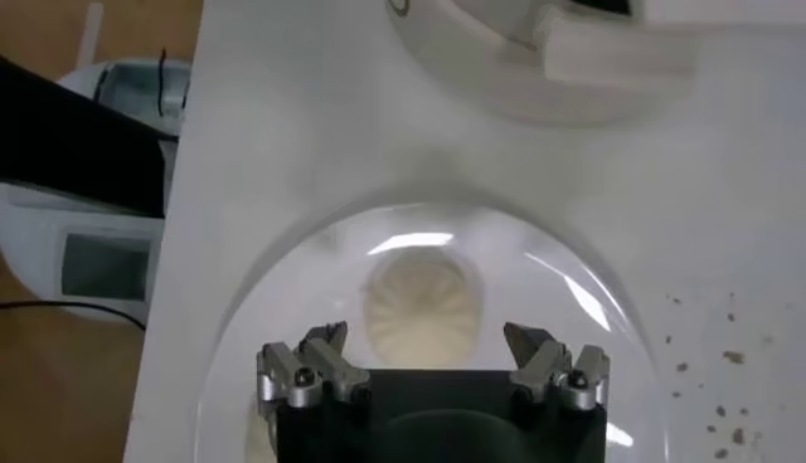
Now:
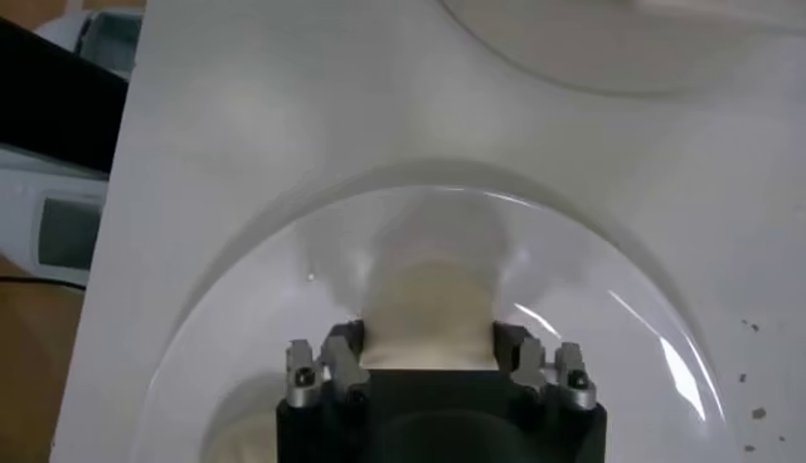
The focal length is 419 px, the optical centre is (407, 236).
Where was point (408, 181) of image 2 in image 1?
[404, 200]
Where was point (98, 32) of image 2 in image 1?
[114, 80]
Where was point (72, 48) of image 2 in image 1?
[91, 96]
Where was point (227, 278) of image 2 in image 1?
[269, 279]
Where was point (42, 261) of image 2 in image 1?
[66, 292]
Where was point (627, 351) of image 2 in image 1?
[580, 323]
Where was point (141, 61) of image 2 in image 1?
[192, 115]
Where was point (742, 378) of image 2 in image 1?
[668, 339]
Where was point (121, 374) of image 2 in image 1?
[185, 360]
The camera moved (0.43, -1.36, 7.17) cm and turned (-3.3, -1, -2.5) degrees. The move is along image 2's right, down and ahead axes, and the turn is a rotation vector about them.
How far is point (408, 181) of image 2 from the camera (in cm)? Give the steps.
In image 1: (404, 200)
Lens distortion: small
With the camera's turn undone = (404, 200) rotated by (3.3, 1, 2.5) degrees = (413, 176)
Parallax in x = 413 - 408 = 5 px, too small to triangulate
Estimated depth ~ 25.9 cm
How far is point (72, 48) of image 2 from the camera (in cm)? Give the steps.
In image 1: (91, 96)
Lens distortion: small
With the camera's turn undone = (91, 96) rotated by (3.3, 1, 2.5) degrees = (102, 57)
Parallax in x = 102 - 72 = 30 px
Pixels from centre = 102 - 407 = -305 px
Depth = (focal length * move right - pixels from centre * move ahead) / parallax = (419 * 0.43 - (-305) * 7.17) / 30 = (180.17 - (-2186.85)) / 30 = 2367.02 / 30 = 78.9 cm
